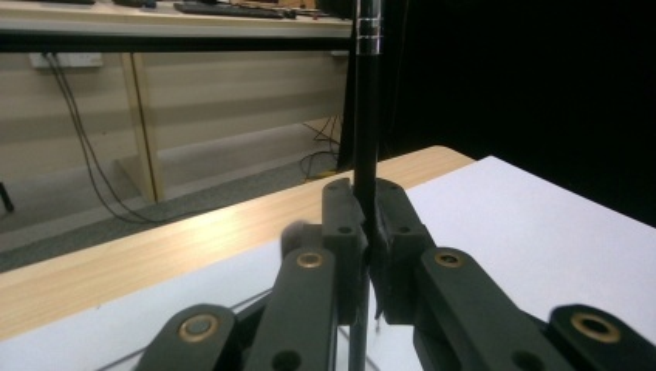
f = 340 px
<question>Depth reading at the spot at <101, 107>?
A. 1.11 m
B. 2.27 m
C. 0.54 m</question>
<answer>A</answer>
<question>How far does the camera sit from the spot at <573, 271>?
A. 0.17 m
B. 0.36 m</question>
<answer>B</answer>
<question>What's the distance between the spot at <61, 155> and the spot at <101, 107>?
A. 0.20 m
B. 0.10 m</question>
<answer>A</answer>
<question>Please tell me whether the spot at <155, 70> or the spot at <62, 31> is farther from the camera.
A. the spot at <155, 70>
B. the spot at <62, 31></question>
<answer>A</answer>
